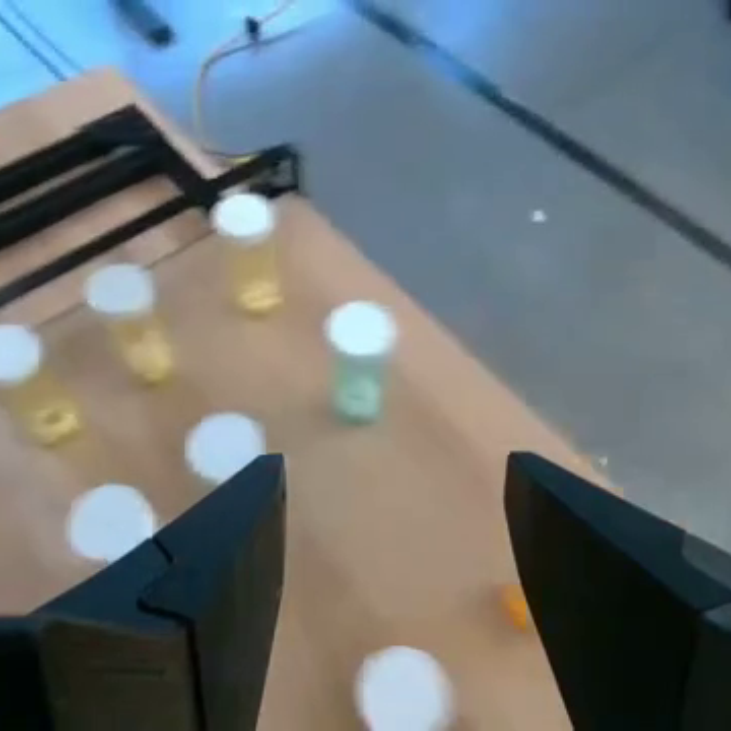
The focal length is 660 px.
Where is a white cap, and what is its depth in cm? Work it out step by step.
Location: (405, 691)
Opposite edges: (356, 688), (449, 688)
Apparent size = 449 - 356 = 93 px
True size ≈ 2.7 cm
Distance from the camera = focal length × true size / apparent size = 660 × 2.7 / 93 = 19.2 cm
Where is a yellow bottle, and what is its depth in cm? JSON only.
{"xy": [120, 285], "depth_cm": 27.2}
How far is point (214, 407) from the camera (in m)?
0.310
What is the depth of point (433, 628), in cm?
25.8
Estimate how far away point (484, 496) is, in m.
0.288
